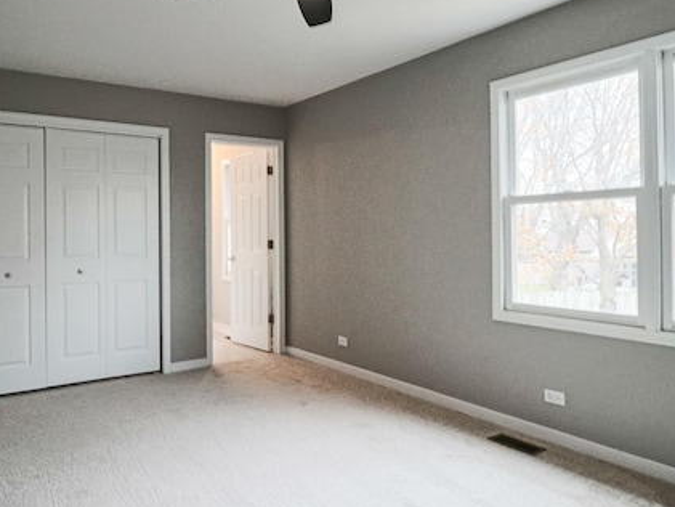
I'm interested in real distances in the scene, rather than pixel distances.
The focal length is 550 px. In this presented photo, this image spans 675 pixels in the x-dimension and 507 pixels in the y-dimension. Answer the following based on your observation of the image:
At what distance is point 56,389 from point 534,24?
436 centimetres

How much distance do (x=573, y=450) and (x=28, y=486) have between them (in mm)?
2935

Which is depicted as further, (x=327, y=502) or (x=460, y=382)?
(x=460, y=382)

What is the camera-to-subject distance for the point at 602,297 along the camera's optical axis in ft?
10.6

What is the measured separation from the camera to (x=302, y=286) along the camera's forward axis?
5466 millimetres

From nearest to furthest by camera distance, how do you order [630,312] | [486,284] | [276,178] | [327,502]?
[327,502]
[630,312]
[486,284]
[276,178]

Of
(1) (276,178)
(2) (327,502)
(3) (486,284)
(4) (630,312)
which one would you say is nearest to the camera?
(2) (327,502)

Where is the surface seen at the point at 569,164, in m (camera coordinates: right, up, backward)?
(1.37, 0.53, -3.38)

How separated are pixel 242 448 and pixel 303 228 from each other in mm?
2631

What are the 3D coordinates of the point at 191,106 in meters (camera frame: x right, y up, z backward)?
(-1.36, 1.37, -4.99)

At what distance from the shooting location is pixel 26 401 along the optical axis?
3.97 m

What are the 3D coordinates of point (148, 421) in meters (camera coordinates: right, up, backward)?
(-1.27, -1.12, -3.61)

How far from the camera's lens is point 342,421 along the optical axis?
3681mm

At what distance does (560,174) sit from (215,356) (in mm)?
3606

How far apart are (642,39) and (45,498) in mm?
3738

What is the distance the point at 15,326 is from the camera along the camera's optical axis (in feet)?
13.6

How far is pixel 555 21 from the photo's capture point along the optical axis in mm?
3331

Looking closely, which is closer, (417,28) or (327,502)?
(327,502)

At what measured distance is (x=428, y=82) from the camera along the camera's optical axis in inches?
161

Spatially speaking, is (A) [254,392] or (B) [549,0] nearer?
(B) [549,0]

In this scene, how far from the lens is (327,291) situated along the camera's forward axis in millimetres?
5152

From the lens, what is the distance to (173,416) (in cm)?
372

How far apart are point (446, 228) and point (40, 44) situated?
10.1 ft
